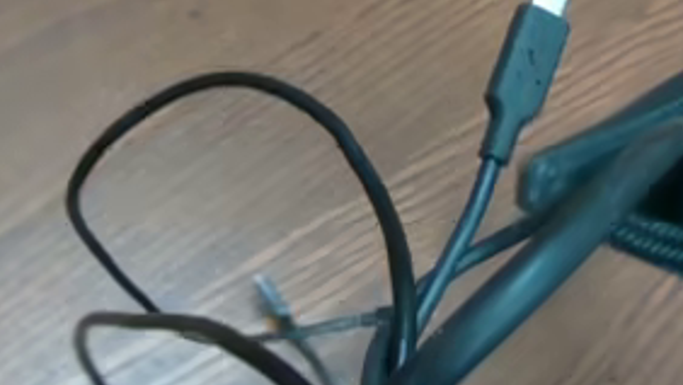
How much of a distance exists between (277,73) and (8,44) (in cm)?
18.2

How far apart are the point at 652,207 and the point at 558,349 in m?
0.25

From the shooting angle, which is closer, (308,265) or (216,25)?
(308,265)

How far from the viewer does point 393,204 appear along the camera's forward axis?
20.29 inches

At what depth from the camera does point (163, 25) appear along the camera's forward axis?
21.71 inches

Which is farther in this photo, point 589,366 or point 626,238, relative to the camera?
point 589,366

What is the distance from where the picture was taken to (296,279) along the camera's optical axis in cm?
47.7

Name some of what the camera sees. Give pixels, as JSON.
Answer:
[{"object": "cables", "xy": [519, 69]}]

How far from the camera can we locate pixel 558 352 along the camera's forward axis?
48.7 cm

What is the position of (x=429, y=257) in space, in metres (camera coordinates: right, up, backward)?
(0.055, -0.041, -0.501)

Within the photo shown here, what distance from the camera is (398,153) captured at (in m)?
0.54

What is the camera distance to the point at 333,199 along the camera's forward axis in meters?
0.51

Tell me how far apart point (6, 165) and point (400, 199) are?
0.25 meters

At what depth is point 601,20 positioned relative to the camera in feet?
2.09

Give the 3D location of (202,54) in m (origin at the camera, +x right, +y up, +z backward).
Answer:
(-0.098, 0.096, -0.546)

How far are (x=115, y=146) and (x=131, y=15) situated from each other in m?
0.11

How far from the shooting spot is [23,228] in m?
0.46

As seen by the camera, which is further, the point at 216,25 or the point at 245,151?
the point at 216,25
